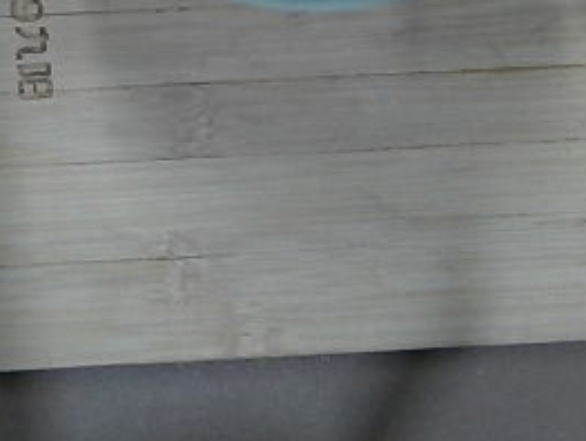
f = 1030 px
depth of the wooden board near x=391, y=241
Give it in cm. 31.8 cm
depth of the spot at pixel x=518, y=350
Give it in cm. 33.8 cm
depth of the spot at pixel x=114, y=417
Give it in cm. 33.3 cm
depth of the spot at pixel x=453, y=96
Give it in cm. 30.8 cm
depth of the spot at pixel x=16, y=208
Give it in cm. 30.4 cm
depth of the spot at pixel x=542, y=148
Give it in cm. 31.5 cm
